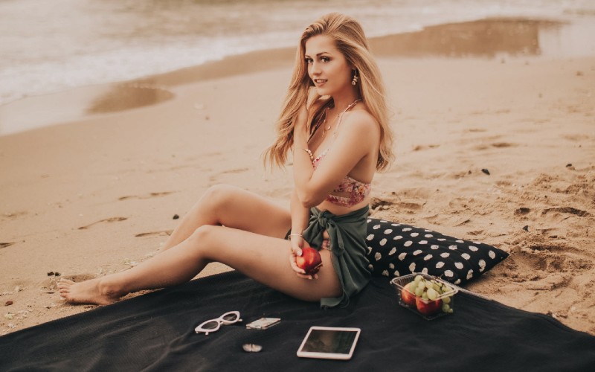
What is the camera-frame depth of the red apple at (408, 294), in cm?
332.8
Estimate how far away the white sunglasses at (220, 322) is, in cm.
338.3
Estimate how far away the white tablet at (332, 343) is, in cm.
303.9
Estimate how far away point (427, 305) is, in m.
3.21
